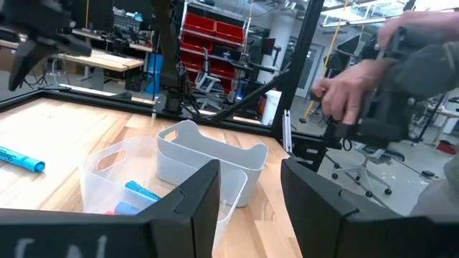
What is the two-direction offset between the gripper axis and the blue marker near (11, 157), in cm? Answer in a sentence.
To line the gripper up with the blue marker near (11, 157) in its own frame, it should move 35.7 cm left and 10.7 cm down.
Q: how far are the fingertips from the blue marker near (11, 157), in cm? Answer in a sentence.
The straight-line distance between the gripper tips and the blue marker near (11, 157) is 43.7 cm.
